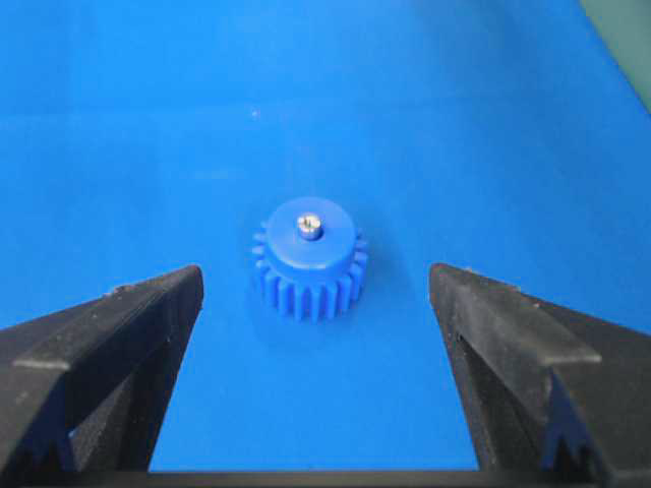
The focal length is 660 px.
So how far is the silvery pin at (307, 225) from pixel (169, 150)? Reply in plain English.
=> distance from the silvery pin at (307, 225) to pixel (169, 150) is roughly 140 millimetres
Camera-to-gear at (310, 262) range? Reply in plain English.
=> The estimated depth of the gear at (310, 262) from the camera is 342 millimetres.
Has pixel (504, 409) got more than 62 millimetres of space between it and the camera? Write 1 for yes and 0 for no.
=> 1
Determine the distance from pixel (125, 382) to the gear at (310, 262). Reply in plain English.
=> The actual distance between pixel (125, 382) and the gear at (310, 262) is close to 220 millimetres.
